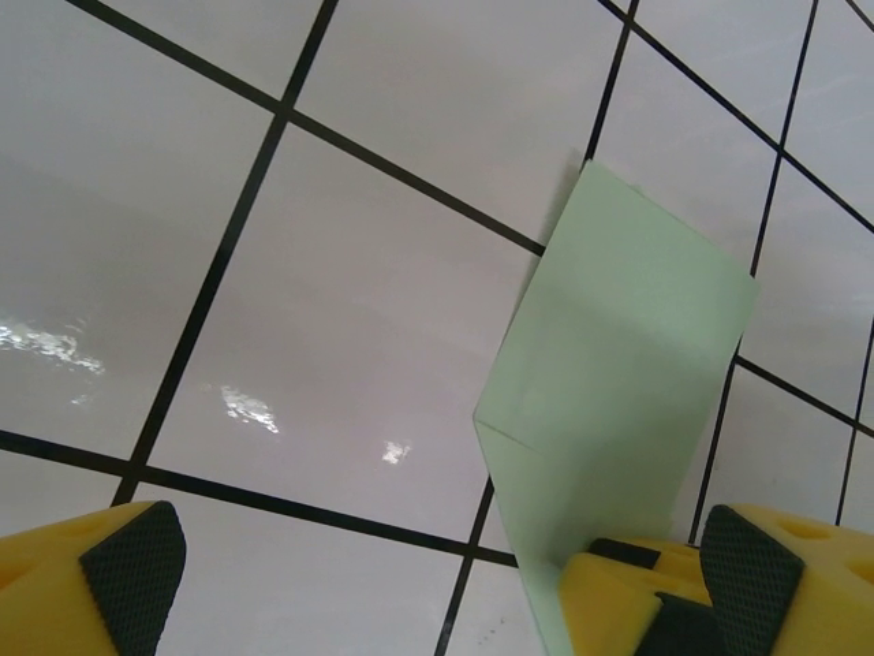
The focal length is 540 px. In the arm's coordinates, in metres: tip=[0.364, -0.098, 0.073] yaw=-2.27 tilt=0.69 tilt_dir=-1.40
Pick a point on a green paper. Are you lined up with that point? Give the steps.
Green paper: at (608, 375)
Where the gripper would land if it went straight down: (332, 463)
Gap right in the picture ≈ 0.101 m
Gap up in the picture ≈ 0.024 m
Picture right, in the arm's axes = (cos(yaw), sin(yaw)) = (cos(-2.27), sin(-2.27)) = (-0.644, -0.765)
Picture up, in the arm's axes = (-sin(yaw), cos(yaw)) = (0.765, -0.644)
Move = gap right * picture right + gap up * picture up = 0.101 * (-0.644, -0.765) + 0.024 * (0.765, -0.644) = (-0.047, -0.093) m
Goal = tip + move = (0.364, -0.098) + (-0.047, -0.093) = (0.317, -0.191) m
Distance to move = sqrt((-0.047)^2 + (-0.093)^2) = 0.104 m
Lined up (within 0.02 m)? 0.104 >= 0.02, so no
